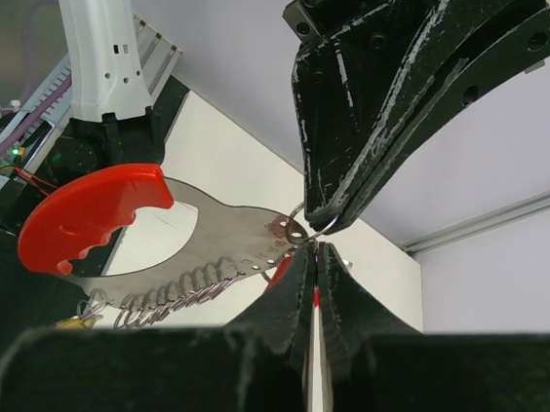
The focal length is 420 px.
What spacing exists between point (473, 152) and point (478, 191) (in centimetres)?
12.0

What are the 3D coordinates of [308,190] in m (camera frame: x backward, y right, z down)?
(-0.158, 0.013, -0.006)

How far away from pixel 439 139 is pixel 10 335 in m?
0.715

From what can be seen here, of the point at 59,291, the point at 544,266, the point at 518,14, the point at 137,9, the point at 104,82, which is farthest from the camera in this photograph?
the point at 544,266

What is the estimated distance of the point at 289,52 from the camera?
0.698 meters

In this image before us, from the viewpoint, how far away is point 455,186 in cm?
86.9

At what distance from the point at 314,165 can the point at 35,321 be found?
1.366 ft

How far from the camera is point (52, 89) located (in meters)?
0.556

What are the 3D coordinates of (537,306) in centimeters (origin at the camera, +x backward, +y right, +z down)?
(-76.6, 51.2, 19.6)

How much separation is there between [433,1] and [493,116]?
2.165ft

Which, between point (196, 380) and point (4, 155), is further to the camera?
point (4, 155)

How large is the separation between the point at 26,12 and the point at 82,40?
0.230 metres

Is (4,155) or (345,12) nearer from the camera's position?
(345,12)

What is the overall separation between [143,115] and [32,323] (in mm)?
243

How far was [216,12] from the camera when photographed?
668 mm

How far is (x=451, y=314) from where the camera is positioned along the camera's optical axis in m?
0.904

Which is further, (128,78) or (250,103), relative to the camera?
(250,103)

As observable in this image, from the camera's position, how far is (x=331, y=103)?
17.2cm

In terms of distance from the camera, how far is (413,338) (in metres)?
0.032

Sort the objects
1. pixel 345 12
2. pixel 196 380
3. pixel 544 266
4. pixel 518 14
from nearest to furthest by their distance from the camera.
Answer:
1. pixel 196 380
2. pixel 518 14
3. pixel 345 12
4. pixel 544 266

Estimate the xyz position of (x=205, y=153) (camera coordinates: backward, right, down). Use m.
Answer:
(-0.697, -0.110, -0.086)

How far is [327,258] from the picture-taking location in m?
0.125

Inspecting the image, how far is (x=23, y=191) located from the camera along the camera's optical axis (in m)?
0.494
